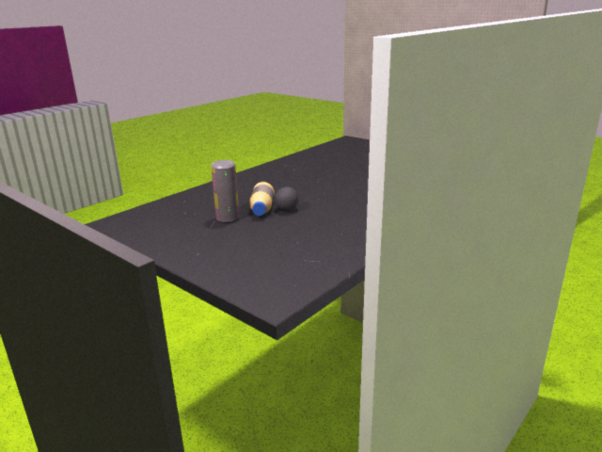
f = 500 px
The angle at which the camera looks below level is 24 degrees.
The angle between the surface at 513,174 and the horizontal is 90 degrees.
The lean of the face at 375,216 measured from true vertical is 0 degrees.
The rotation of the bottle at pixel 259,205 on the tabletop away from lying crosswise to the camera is 88 degrees.
